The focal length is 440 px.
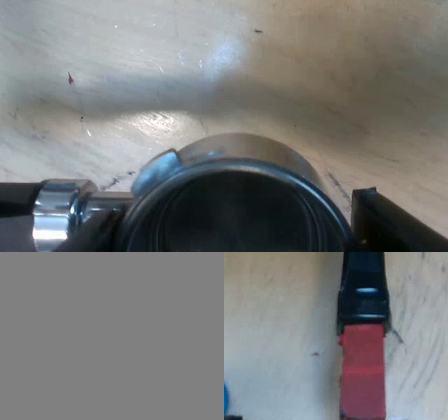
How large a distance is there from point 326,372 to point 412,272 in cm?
10.8

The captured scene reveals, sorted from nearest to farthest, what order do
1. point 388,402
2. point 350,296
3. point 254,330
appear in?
point 350,296 < point 388,402 < point 254,330

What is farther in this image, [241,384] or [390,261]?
[390,261]

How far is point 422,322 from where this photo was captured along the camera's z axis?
0.332 metres

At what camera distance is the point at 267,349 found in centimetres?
32.5

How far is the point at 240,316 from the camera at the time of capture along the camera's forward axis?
0.337 meters

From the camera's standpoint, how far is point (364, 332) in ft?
0.663

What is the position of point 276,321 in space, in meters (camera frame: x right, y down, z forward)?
(-0.044, -0.011, 0.335)

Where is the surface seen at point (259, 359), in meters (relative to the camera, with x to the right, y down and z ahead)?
(-0.054, 0.017, 0.322)

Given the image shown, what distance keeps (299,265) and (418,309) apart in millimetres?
101

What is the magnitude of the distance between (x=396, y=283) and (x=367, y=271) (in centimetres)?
13.5

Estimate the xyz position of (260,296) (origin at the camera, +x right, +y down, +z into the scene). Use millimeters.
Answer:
(-57, -30, 344)

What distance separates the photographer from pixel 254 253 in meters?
0.361

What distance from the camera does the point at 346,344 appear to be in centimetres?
20.0

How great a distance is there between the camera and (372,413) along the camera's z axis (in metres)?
0.186

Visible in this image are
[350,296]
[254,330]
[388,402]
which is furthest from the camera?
[254,330]

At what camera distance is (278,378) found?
1.036ft

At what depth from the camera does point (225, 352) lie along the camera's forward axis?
32.5cm

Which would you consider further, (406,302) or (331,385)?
(406,302)

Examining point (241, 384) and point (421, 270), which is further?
point (421, 270)

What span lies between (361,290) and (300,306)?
13.6 cm

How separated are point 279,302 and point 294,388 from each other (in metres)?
0.070

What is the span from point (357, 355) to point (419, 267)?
17.8 cm
